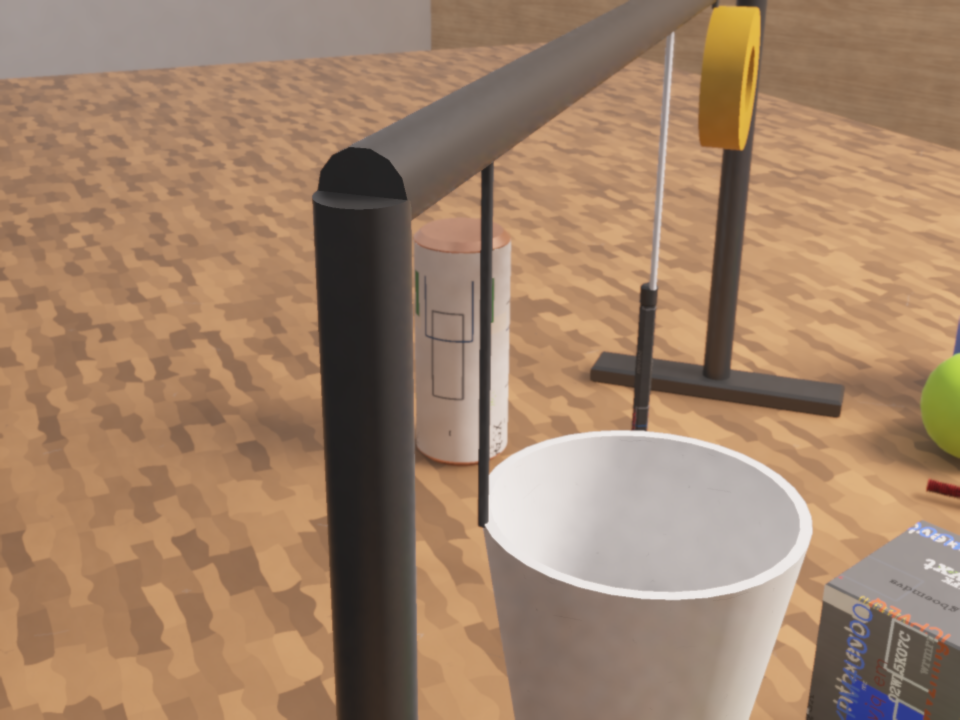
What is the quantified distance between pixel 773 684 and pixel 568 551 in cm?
19.2

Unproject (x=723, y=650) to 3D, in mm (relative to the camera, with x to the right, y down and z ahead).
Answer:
(61, 73, 303)

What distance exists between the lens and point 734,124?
0.56m

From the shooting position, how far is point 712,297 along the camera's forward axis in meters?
0.76

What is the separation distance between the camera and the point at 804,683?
20.43 inches

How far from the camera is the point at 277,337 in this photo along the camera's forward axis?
2.850 feet

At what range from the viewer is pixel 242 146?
4.576 feet

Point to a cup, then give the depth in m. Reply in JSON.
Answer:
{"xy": [647, 543], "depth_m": 0.376}

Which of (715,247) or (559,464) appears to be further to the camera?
(715,247)

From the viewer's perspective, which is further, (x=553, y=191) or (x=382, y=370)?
(x=553, y=191)

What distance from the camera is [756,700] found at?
20.02 inches

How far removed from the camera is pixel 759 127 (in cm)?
151.2

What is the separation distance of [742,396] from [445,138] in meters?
0.57

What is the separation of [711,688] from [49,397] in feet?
1.88

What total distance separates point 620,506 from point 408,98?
1.35 m

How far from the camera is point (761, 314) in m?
0.92

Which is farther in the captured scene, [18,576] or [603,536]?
[18,576]

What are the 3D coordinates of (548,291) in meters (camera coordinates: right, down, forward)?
(0.054, -0.054, 0.961)
